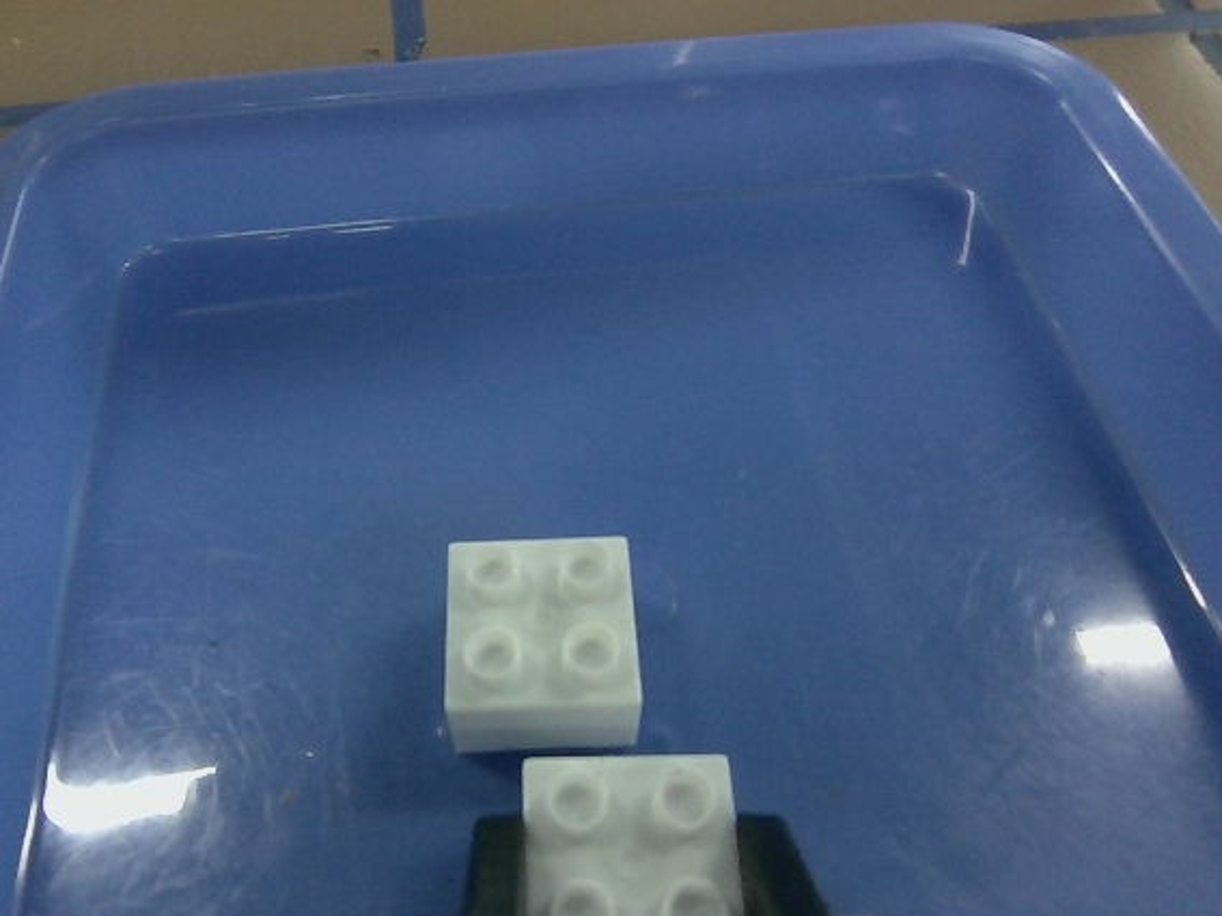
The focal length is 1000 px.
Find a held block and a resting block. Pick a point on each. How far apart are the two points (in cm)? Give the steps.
Held block: at (636, 880), depth: about 14.3 cm
Resting block: at (542, 639), depth: about 16.9 cm
Gap in the image plane: about 3.4 cm
Depth gap = 16.9 - 14.3 = 2.6 cm
Straight-line distance = sqrt(gap in the image plane^2 + depth gap^2) = sqrt(3.4^2 + 2.6^2) = 4.3 cm
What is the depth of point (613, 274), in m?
0.247
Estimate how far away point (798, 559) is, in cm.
20.1
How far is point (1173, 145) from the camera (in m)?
0.276
